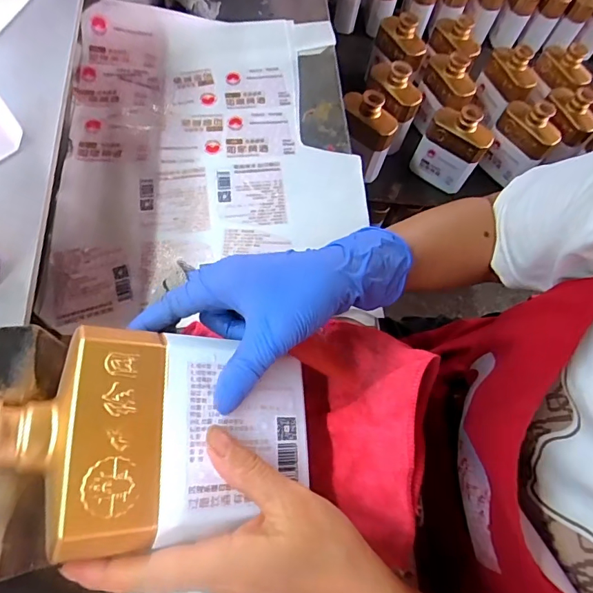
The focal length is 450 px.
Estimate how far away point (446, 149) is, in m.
0.81
